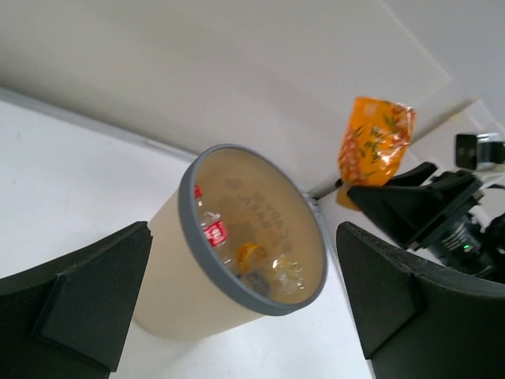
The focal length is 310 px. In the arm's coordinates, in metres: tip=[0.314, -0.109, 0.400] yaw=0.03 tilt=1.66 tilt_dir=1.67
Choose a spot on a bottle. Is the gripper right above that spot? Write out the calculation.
Bottle: pixel (213, 225)
Going straight down, the gripper lands: below the image
Offset right in the image ≈ 0.109 m
Offset up in the image ≈ 0.201 m
Image right, in the arm's axes = (cos(yaw), sin(yaw)) = (cos(0.03), sin(0.03)) = (1.000, 0.030)
Image up, in the arm's axes = (-sin(yaw), cos(yaw)) = (-0.030, 1.000)
Move = offset right × image right + offset up × image up = 0.109 × (1.000, 0.030) + 0.201 × (-0.030, 1.000) = (0.103, 0.204) m
Goal = tip + move = (0.314, -0.109) + (0.103, 0.204) = (0.417, 0.095) m
Distance to move = √(0.103² + 0.204²) = 0.229 m
Lined up (within 0.02 m)? 0.229 ≥ 0.02, so no
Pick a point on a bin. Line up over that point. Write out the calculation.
Bin: pixel (192, 299)
Going straight down, the gripper lands: below the image
Offset right in the image ≈ 0.092 m
Offset up in the image ≈ 0.078 m
Image right, in the arm's axes = (cos(yaw), sin(yaw)) = (cos(0.03), sin(0.03)) = (1.000, 0.030)
Image up, in the arm's axes = (-sin(yaw), cos(yaw)) = (-0.030, 1.000)
Move = offset right × image right + offset up × image up = 0.092 × (1.000, 0.030) + 0.078 × (-0.030, 1.000) = (0.090, 0.081) m
Goal = tip + move = (0.314, -0.109) + (0.090, 0.081) = (0.404, -0.028) m
Distance to move = √(0.090² + 0.081²) = 0.121 m
Lined up before moving (within 0.02 m)? 0.121 ≥ 0.02, so no
